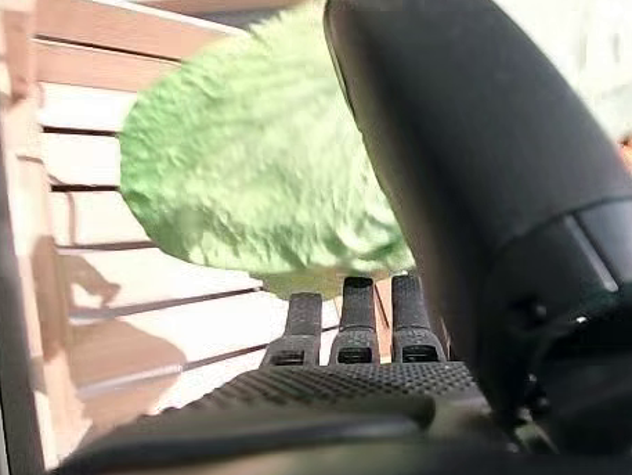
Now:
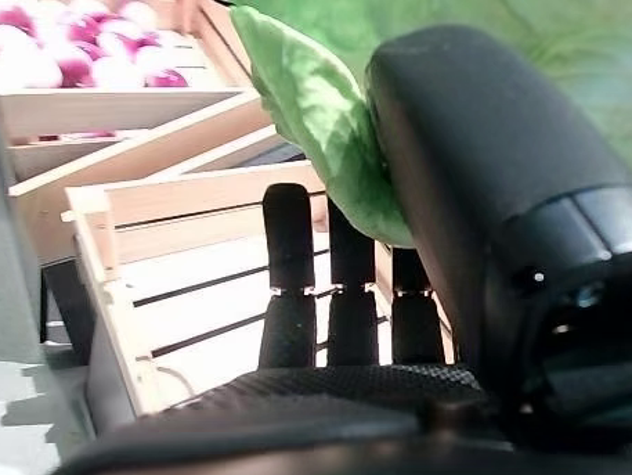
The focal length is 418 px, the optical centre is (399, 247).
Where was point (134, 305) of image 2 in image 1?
[44, 130]
